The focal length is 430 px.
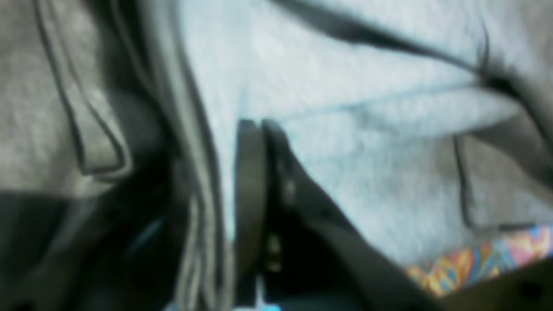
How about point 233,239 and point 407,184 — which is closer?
point 233,239

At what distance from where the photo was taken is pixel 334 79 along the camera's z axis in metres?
0.196

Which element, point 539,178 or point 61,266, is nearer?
point 61,266

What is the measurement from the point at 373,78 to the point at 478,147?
112 millimetres

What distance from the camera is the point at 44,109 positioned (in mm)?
125

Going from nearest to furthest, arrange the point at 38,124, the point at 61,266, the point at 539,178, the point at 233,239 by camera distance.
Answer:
the point at 61,266, the point at 233,239, the point at 38,124, the point at 539,178

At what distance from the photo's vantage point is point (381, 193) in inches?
9.33

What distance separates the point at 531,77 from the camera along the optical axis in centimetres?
24.6

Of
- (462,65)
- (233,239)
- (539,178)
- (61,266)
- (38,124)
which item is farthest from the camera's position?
(539,178)

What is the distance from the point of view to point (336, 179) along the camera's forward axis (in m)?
0.218

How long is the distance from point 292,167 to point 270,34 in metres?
0.102

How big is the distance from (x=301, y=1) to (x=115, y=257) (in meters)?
0.146

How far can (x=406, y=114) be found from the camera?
21.6cm

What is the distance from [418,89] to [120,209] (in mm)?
171

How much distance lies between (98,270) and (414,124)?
0.182 m

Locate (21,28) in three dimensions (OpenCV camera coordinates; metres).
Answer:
(-0.077, -0.038, 0.123)

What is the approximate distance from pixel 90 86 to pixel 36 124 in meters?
0.023

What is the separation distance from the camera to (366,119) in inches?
8.23

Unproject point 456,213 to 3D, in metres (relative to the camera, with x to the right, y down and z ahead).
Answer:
(0.108, 0.036, 0.272)

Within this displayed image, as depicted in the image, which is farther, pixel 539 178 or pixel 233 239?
pixel 539 178

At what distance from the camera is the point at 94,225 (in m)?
0.081

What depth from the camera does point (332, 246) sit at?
7.8cm

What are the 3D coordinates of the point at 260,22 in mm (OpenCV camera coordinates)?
(-7, -56, 186)
